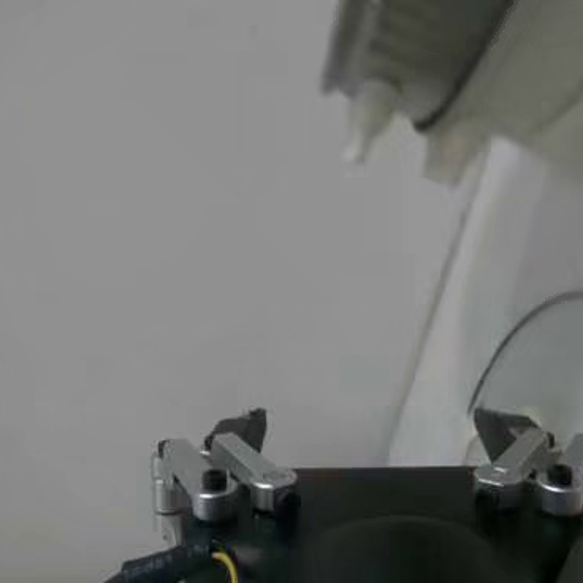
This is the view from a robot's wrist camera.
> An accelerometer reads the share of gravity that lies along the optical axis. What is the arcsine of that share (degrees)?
around 2 degrees
